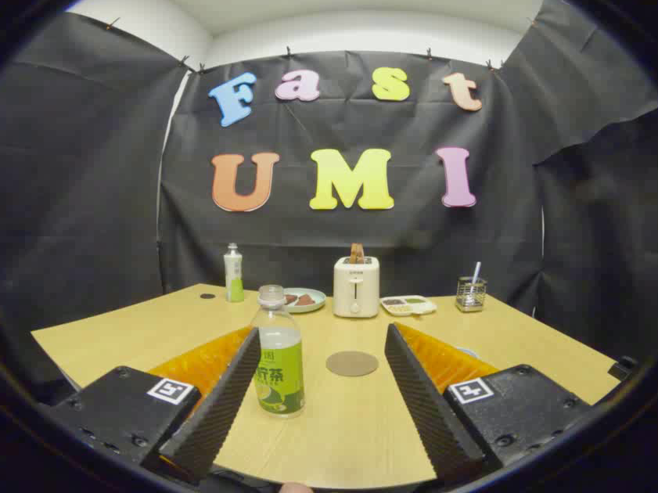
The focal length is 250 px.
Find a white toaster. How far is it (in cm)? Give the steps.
Pixel: (356, 286)
Edges: (334, 287), (379, 287)
Apparent span = 379 − 334 = 45 px
Physical span ≈ 12.3 cm
Depth = focal length × physical span ÷ apparent span = 250 × 12.3 ÷ 45 = 68.3 cm
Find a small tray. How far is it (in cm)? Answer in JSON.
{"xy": [408, 304], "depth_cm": 72.3}
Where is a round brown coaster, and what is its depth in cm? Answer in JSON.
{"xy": [352, 364], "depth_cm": 37.9}
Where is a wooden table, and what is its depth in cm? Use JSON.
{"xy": [131, 332], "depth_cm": 38.7}
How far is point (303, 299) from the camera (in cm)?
79.7
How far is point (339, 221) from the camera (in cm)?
103.9
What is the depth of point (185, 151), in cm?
104.8
